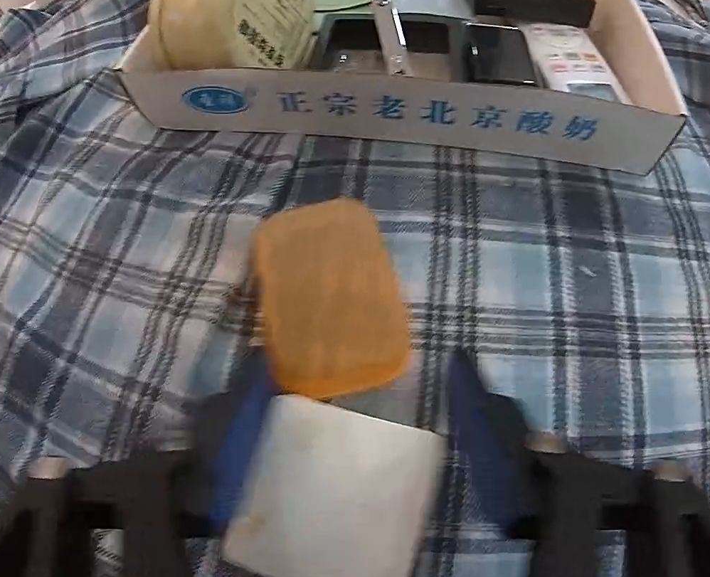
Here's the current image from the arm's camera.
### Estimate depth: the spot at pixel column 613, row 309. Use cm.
13.5 cm.

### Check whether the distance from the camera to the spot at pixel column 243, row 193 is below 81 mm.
No.

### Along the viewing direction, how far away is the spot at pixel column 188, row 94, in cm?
16.2 cm.

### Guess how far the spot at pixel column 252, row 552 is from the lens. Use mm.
93 mm.

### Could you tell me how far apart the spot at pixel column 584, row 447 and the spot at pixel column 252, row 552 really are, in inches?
3.9 in.

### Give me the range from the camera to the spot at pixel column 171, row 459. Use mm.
75 mm.

